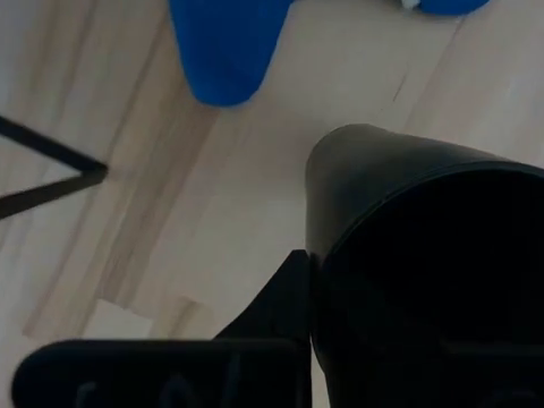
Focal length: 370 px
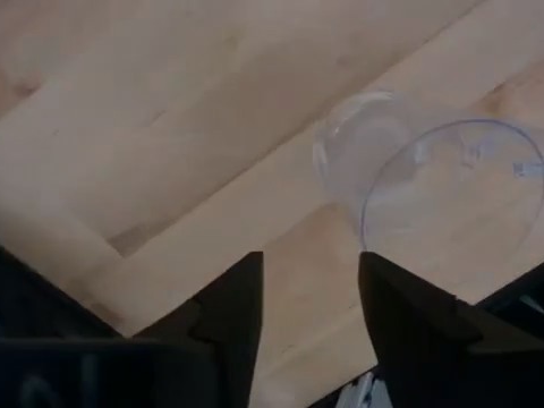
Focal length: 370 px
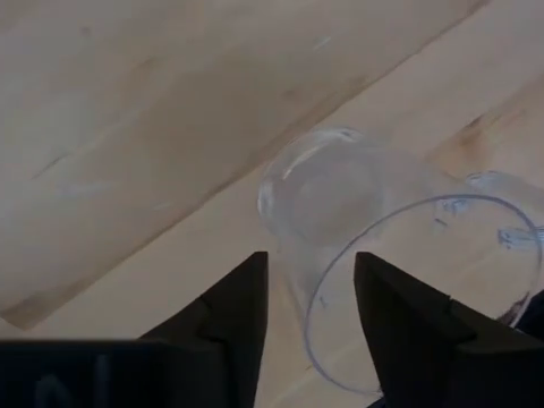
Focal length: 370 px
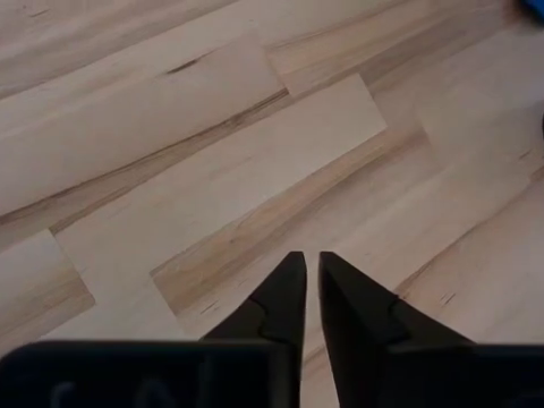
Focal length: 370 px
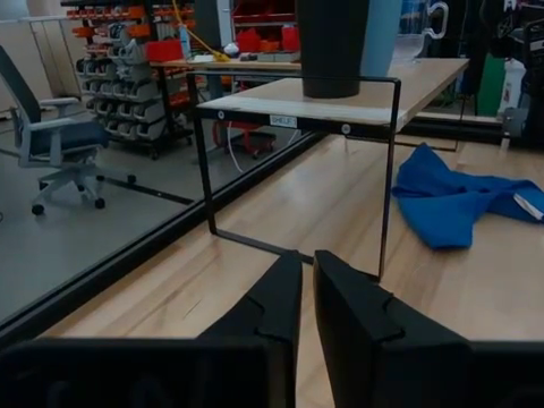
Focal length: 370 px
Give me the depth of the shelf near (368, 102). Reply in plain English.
33.6 centimetres or so.
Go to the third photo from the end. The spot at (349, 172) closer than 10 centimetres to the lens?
no
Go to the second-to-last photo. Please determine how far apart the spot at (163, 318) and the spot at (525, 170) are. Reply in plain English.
Looks like 28.1 centimetres.
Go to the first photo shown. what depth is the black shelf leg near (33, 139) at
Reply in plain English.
Around 22.8 centimetres.
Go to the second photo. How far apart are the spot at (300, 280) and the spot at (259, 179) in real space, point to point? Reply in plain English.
Just about 8.4 centimetres.
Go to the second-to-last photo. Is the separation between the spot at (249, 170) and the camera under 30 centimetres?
yes
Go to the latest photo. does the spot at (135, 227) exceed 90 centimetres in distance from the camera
yes
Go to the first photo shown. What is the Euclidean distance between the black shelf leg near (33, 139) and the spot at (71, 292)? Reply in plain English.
Around 10.4 centimetres.
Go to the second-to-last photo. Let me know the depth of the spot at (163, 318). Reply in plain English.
20.6 centimetres from the camera.
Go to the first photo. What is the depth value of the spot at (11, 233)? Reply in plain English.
Close to 24.4 centimetres.
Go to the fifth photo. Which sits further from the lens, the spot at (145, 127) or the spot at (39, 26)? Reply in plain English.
The more distant is the spot at (39, 26).
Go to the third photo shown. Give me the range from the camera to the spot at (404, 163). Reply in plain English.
The camera is 18.8 centimetres from the spot at (404, 163).
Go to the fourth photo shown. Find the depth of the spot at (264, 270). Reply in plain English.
I'd estimate 22.1 centimetres.
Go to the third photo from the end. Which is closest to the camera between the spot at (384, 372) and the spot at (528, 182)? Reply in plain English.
That's the spot at (384, 372).
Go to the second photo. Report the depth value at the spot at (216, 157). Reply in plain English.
About 21.1 centimetres from the camera.
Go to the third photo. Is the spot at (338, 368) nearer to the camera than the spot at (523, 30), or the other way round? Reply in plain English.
It's the spot at (523, 30).
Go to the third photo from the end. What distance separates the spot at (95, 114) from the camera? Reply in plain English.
15.1 centimetres, roughly.
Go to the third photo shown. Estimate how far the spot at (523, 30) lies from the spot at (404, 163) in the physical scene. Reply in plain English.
The distance is about 8.2 centimetres.
